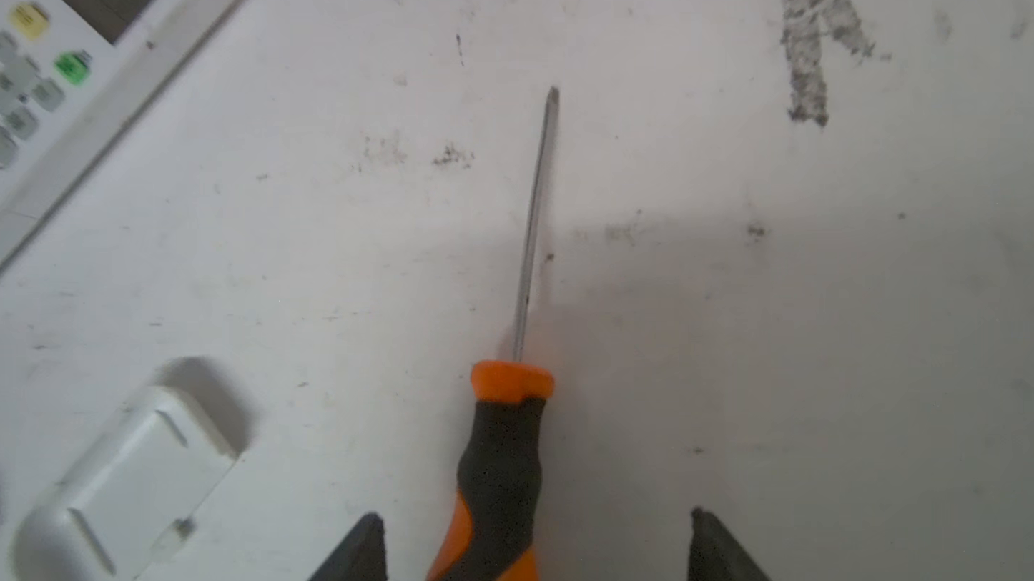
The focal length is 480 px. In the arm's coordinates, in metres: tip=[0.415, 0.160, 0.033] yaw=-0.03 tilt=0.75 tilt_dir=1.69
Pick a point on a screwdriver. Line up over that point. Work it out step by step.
Screwdriver: at (501, 472)
Where the gripper would land: (539, 528)
Gap right in the image ≈ -0.007 m
Gap up in the image ≈ 0.011 m
Image right, in the arm's axes = (cos(yaw), sin(yaw)) = (cos(-0.03), sin(-0.03)) = (1.000, -0.030)
Image up, in the arm's axes = (-sin(yaw), cos(yaw)) = (0.030, 1.000)
Move = gap right × image right + gap up × image up = -0.007 × (1.000, -0.030) + 0.011 × (0.030, 1.000) = (-0.007, 0.011) m
Target = tip + move = (0.415, 0.160) + (-0.007, 0.011) = (0.408, 0.171) m
Distance to move = √((-0.007)² + 0.011²) = 0.013 m
Lined up before the move (within 0.02 m)? 0.013 < 0.02, so yes
